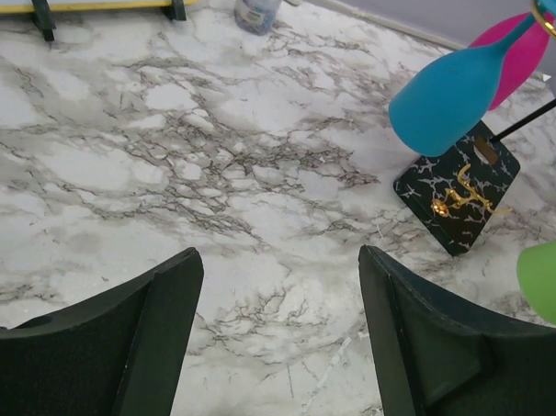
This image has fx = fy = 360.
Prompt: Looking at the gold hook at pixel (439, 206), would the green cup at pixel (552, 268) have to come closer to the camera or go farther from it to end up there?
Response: farther

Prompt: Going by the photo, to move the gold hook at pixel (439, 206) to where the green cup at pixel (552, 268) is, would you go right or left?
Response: right

